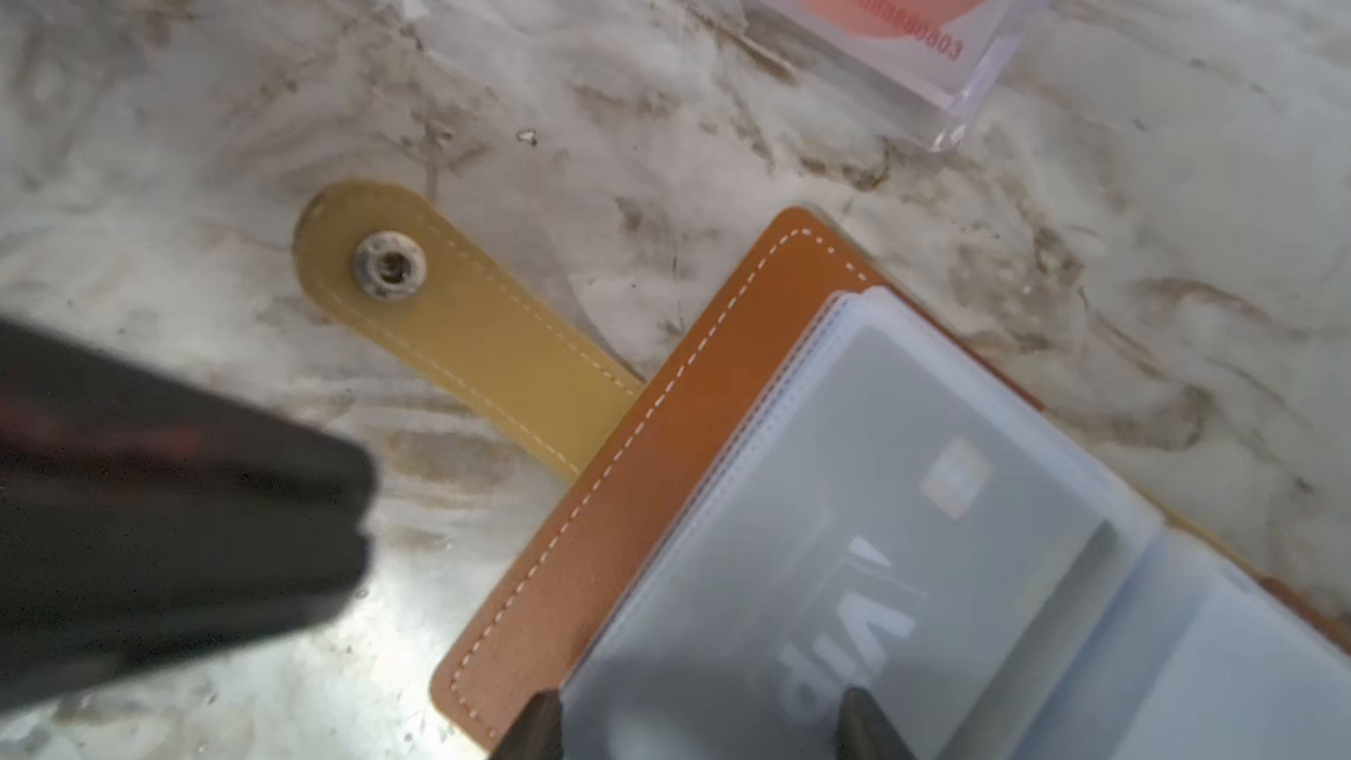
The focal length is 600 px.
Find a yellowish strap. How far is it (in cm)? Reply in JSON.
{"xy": [472, 330], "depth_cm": 11.2}
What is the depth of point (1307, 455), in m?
0.109
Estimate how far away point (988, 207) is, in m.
0.116
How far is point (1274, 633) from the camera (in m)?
0.100
